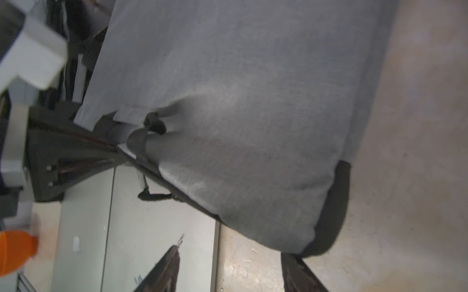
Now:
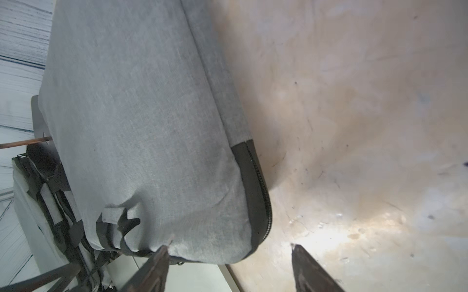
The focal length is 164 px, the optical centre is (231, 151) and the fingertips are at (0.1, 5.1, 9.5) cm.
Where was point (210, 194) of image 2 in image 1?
[281, 178]
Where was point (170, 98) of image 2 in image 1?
[311, 76]
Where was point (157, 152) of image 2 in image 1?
[247, 106]
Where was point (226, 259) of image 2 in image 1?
[264, 237]
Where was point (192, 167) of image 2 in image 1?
[279, 145]
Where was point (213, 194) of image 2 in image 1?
[286, 180]
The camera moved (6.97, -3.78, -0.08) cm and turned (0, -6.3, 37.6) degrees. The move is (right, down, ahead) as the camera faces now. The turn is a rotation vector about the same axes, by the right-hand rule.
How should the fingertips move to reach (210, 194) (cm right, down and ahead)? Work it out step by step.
Same point in image 1: (281, 178)
Lens distortion: small
With the camera's turn undone = (281, 178) rotated by (0, 6.3, -37.6) degrees = (307, 136)
Parallax in x = 307 - 210 = 97 px
Pixels from centre = 307 - 231 = 76 px
Depth = (focal length · move right - pixels from centre · move ahead) / parallax = (164 · 6.97 - 76 · (-0.08)) / 97 = (1143.08 - (-6.08)) / 97 = 1149.16 / 97 = 11.8 cm
Right of the camera ≈ -1.5 cm
Down from the camera ≈ 2.9 cm
Offset = (right, down, depth) - fingertips = (-1.5, 2.9, 11.8) - (0.1, 5.1, 9.5) = (-1.6, -2.2, 2.3) cm
Between the fingers? no
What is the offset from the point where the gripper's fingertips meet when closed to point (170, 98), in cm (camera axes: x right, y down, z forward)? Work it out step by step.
Same point in image 1: (311, 76)
Lens distortion: small
With the camera's turn undone = (311, 76) rotated by (0, 6.3, -37.6) degrees = (266, 32)
Parallax in x = 266 - 170 = 96 px
Pixels from centre = 266 - 231 = 35 px
Depth = (focal length · move right - pixels from centre · move ahead) / parallax = (164 · 6.97 - 35 · (-0.08)) / 96 = (1143.08 - (-2.8)) / 96 = 1145.88 / 96 = 11.9 cm
Right of the camera ≈ -4.4 cm
Down from the camera ≈ -3.6 cm
Offset = (right, down, depth) - fingertips = (-4.4, -3.6, 11.9) - (0.1, 5.1, 9.5) = (-4.5, -8.7, 2.4) cm
Between the fingers? no
